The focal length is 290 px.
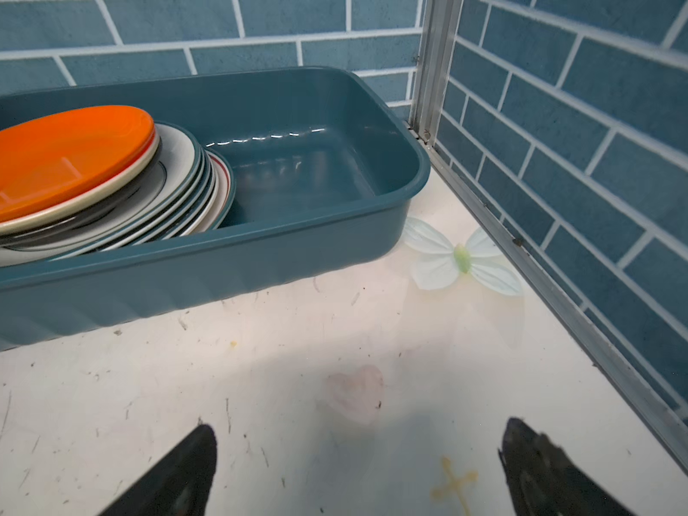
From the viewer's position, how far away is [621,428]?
0.160 m

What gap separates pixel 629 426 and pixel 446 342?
0.110 metres

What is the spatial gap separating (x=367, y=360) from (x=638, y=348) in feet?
0.747

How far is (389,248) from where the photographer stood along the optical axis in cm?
23.6

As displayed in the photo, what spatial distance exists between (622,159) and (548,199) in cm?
6.9

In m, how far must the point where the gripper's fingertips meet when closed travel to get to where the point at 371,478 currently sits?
0.076

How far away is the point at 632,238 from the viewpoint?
8.62 inches

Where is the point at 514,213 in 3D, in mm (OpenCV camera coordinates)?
(198, -48, 331)

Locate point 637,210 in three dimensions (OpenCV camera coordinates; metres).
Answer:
(0.222, -0.034, 0.214)

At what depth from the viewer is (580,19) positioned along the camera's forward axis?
23.6 cm

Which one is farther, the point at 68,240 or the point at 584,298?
the point at 584,298

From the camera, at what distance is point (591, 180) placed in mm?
242

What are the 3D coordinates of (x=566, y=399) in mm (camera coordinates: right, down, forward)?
(137, 82, 171)

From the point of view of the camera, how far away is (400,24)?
38.7cm

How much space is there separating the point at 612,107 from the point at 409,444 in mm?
274

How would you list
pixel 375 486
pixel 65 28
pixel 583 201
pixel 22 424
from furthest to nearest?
pixel 65 28, pixel 583 201, pixel 22 424, pixel 375 486

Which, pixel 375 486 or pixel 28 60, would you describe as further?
pixel 28 60

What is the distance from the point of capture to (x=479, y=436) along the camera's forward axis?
15.8 centimetres

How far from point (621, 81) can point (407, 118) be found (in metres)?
0.291

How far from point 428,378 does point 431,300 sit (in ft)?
0.189

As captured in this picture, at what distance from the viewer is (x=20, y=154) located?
240mm

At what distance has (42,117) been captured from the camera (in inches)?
10.38

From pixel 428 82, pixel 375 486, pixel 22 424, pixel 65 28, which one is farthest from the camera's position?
pixel 428 82

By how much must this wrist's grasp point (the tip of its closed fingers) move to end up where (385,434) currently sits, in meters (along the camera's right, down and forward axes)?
(0.021, 0.039, 0.067)

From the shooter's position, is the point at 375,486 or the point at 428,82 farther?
the point at 428,82

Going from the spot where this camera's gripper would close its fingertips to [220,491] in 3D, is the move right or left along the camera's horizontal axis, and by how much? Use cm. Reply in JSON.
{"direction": "left", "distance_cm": 6.4}

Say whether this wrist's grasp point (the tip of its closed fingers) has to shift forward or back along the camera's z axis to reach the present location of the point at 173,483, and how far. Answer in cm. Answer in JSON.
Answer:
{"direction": "back", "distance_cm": 1.9}
